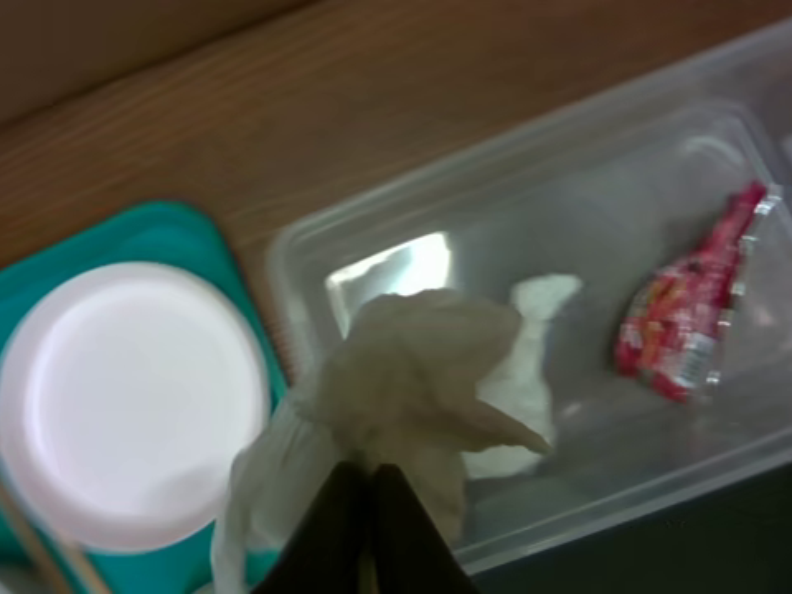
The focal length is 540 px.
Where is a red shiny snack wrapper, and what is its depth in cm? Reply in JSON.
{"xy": [669, 347], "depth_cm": 31.8}
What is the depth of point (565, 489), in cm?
33.0
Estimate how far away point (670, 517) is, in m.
0.330
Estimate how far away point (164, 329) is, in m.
0.371
